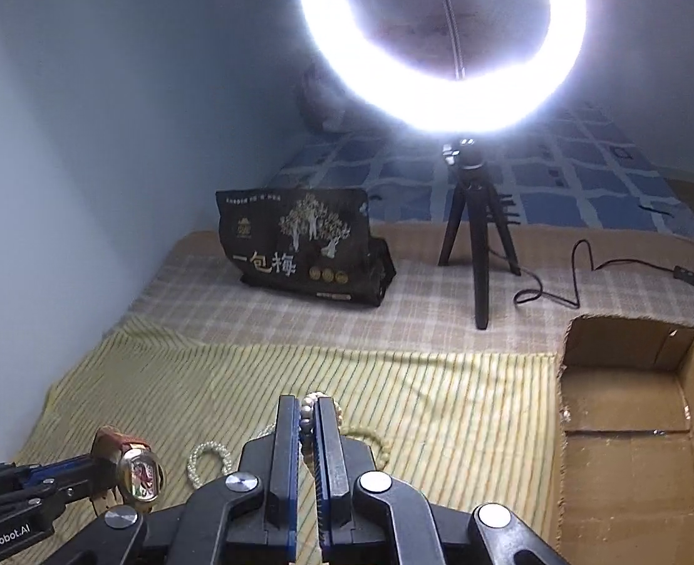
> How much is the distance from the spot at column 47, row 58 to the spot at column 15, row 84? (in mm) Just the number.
74
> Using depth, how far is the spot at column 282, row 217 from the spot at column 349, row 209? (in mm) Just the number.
98
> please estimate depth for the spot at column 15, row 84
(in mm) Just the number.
339
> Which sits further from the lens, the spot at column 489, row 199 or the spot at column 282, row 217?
spot at column 282, row 217
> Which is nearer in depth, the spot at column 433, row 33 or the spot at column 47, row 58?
spot at column 433, row 33
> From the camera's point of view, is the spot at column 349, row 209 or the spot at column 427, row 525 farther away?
spot at column 349, row 209
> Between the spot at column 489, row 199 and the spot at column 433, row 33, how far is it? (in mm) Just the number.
194
